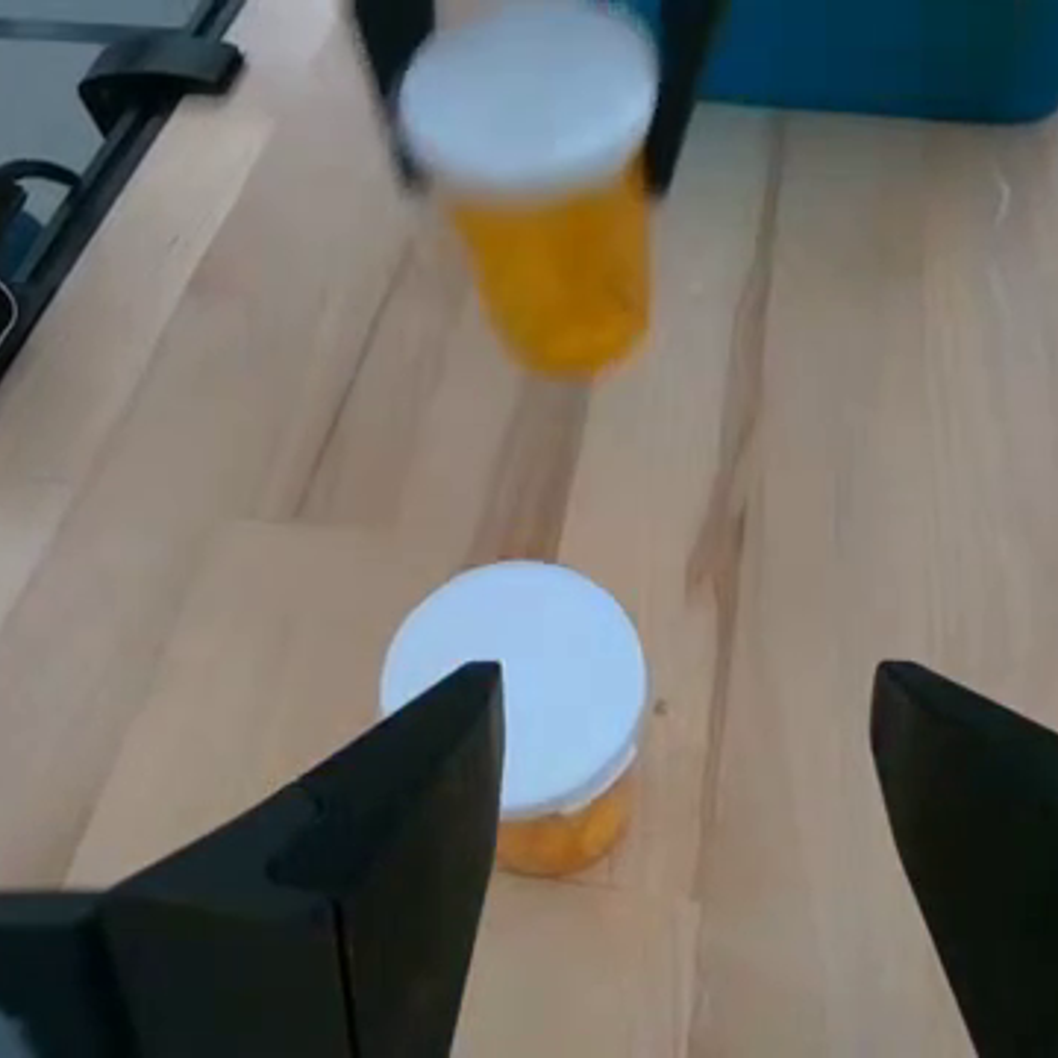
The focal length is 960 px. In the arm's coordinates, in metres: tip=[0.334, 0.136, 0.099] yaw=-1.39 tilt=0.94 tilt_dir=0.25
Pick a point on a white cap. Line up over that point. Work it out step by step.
White cap: at (521, 615)
Spot straight below the gripper: (692, 907)
Gap right in the image ≈ -0.027 m
Gap up in the image ≈ 0.034 m
Image right, in the arm's axes = (cos(yaw), sin(yaw)) = (cos(-1.39), sin(-1.39)) = (0.180, -0.984)
Image up, in the arm's axes = (-sin(yaw), cos(yaw)) = (0.984, 0.180)
Move = gap right × image right + gap up × image up = -0.027 × (0.180, -0.984) + 0.034 × (0.984, 0.180) = (0.029, 0.033) m
Goal = tip + move = (0.334, 0.136) + (0.029, 0.033) = (0.363, 0.169) m
Length of the move = √(0.029² + 0.033²) = 0.044 m
Already lined up (within 0.02 m)? 0.044 ≥ 0.02, so no
